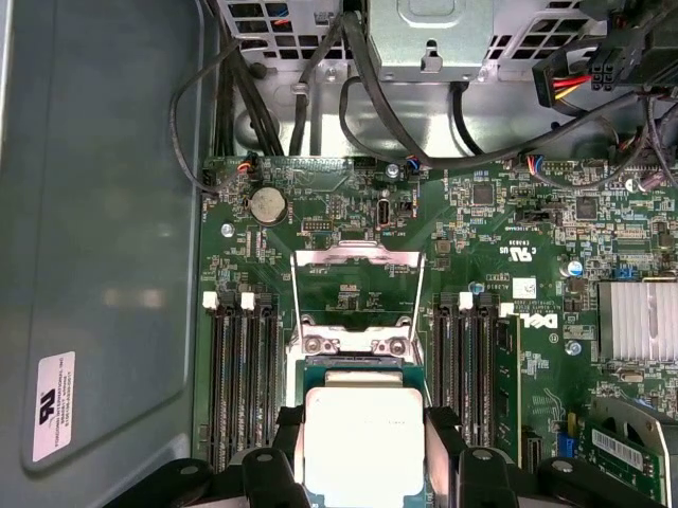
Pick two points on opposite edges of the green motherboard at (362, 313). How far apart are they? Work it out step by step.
Actual size ≈ 22.5 cm
Endpoints: (197, 313), (599, 313)
Size in pixels = 599 - 197 = 402 px
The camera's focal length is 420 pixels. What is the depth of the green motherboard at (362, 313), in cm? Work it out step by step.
Distance from the camera = focal length × actual size / size in pixels = 420 × 22.5 / 402 = 23.5 cm
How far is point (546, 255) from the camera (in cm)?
23.5
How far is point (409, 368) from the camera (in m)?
0.153
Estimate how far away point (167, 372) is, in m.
0.208
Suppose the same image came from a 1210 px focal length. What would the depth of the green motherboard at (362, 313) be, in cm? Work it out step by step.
Distance from the camera = focal length × actual size / size in pixels = 1210 × 22.5 / 402 = 67.7 cm
